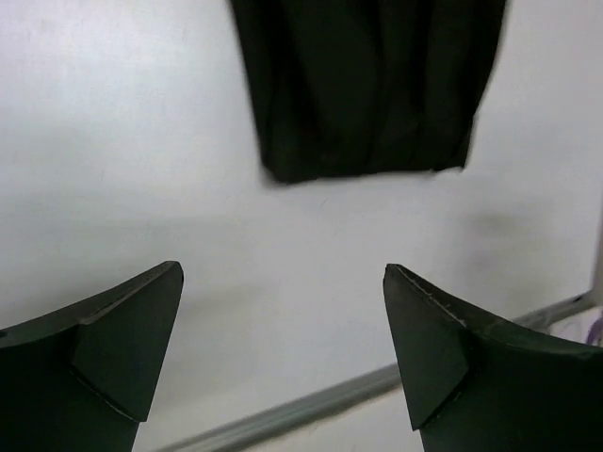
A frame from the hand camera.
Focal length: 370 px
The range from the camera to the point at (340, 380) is 370 mm.
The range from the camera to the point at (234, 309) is 294 mm.
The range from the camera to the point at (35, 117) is 206 mm.
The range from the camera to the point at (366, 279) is 363 mm.
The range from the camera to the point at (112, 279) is 243 mm.
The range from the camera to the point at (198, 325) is 281 mm.
